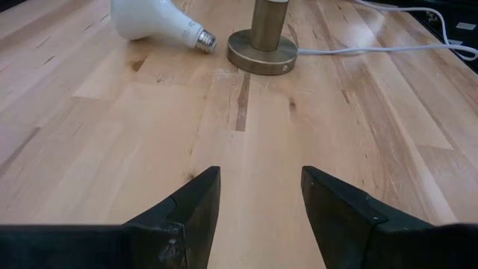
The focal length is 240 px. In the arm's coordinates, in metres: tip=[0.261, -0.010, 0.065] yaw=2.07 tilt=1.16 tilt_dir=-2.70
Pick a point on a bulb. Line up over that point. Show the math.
Bulb: at (145, 18)
Spot straight below the gripper: (242, 244)
Gap right in the image ≈ -0.125 m
Gap up in the image ≈ 0.243 m
Image right, in the arm's axes = (cos(yaw), sin(yaw)) = (cos(2.07), sin(2.07)) = (-0.479, 0.878)
Image up, in the arm's axes = (-sin(yaw), cos(yaw)) = (-0.878, -0.479)
Move = gap right * image right + gap up * image up = -0.125 * (-0.479, 0.878) + 0.243 * (-0.878, -0.479) = (-0.153, -0.226) m
New position = tip + move = (0.261, -0.010) + (-0.153, -0.226) = (0.108, -0.236) m
Length of the move = sqrt((-0.153)^2 + (-0.226)^2) = 0.273 m
Lined up before moving (within 0.02 m)? 0.273 >= 0.02, so no
